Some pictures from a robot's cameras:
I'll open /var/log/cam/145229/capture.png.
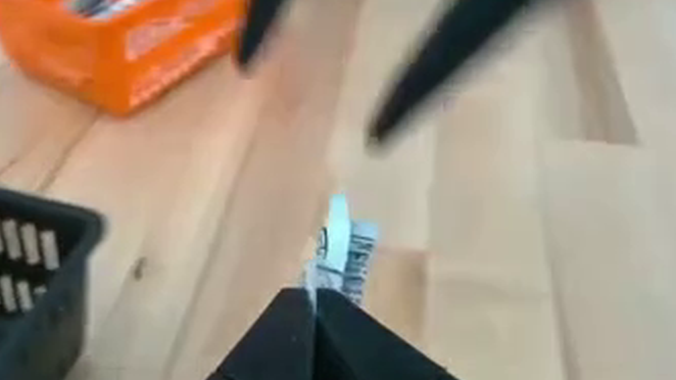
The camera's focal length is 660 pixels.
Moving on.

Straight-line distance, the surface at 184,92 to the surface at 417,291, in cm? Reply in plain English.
Roughly 16.5 centimeters in a straight line.
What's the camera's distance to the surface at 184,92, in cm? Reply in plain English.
It's about 33.4 centimeters away.
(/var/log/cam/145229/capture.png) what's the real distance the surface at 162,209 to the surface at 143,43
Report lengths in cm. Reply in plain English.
It comes to 8.2 centimeters.
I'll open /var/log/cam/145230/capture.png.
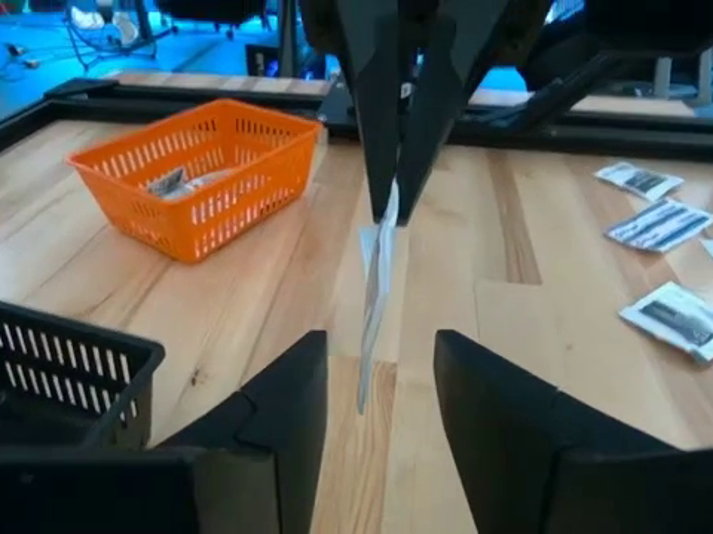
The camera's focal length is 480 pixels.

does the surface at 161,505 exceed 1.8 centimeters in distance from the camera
Yes.
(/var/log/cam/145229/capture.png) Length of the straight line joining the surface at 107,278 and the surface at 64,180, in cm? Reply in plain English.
I get 6.4 centimeters.
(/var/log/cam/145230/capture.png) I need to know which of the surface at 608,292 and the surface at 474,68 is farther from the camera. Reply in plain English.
The surface at 608,292 lies farther out.
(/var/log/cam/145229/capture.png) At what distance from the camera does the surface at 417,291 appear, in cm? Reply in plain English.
Maybe 24.4 centimeters.
